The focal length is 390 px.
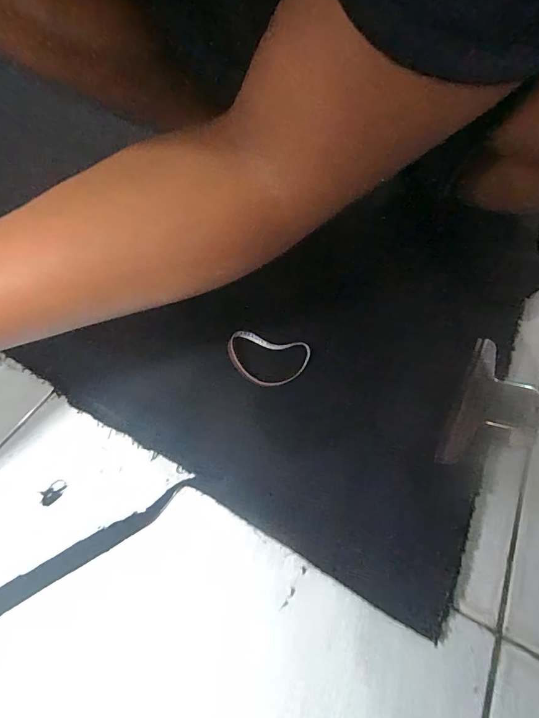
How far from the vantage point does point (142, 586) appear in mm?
298

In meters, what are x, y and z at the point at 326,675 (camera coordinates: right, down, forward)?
(0.037, 0.201, 0.250)

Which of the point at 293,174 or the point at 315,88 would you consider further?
the point at 293,174

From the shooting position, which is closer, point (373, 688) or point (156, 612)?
point (373, 688)

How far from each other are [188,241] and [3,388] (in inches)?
11.30

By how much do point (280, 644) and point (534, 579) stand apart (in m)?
0.184

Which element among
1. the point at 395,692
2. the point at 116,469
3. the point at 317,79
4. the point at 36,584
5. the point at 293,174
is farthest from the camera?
the point at 116,469

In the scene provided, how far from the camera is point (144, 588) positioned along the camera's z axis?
0.297 m

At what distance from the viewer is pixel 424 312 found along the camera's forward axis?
38.5cm

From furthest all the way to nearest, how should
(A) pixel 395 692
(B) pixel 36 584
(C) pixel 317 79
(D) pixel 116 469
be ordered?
(D) pixel 116 469 → (B) pixel 36 584 → (A) pixel 395 692 → (C) pixel 317 79

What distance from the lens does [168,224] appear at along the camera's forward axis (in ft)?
0.611

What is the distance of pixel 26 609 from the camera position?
287mm

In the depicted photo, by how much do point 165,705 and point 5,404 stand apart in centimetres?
27.3

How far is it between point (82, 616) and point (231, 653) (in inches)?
4.58

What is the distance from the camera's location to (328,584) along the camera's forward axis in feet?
0.903

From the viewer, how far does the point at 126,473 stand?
12.58 inches

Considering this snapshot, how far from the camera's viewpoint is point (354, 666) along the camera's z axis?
253 millimetres

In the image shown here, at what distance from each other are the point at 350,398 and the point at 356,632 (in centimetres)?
17.6

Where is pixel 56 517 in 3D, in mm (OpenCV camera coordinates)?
(-165, 122, 302)

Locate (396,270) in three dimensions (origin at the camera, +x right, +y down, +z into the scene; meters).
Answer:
(0.125, -0.087, 0.386)

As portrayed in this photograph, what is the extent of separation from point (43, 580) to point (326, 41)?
353 mm

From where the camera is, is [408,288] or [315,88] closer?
[315,88]

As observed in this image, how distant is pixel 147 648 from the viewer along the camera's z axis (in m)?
0.280
